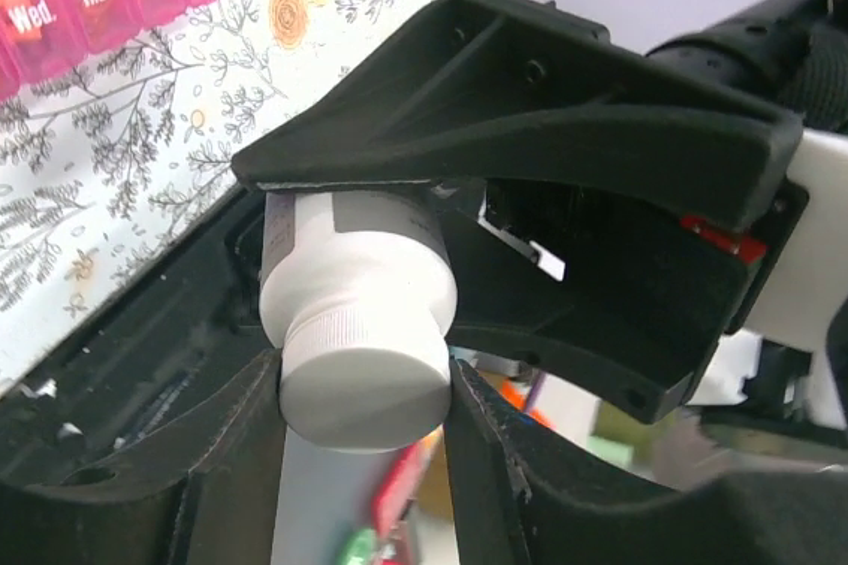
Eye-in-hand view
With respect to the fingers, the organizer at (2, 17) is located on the left.
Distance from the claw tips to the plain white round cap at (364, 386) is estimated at 1.0 inches.
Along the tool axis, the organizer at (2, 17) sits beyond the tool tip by 3.9 inches.
